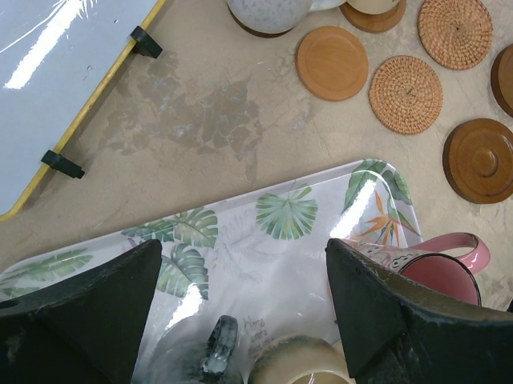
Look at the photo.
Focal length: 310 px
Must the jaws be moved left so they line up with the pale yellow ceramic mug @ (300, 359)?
no

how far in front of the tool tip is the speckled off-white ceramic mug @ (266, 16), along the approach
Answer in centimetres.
25.6 centimetres

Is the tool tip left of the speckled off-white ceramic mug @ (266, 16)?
yes

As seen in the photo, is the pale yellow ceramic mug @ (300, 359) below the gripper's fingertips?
yes

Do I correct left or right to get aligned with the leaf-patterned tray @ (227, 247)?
left

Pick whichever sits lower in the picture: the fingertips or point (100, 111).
the fingertips

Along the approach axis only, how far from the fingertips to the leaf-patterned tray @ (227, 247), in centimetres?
10.3 centimetres

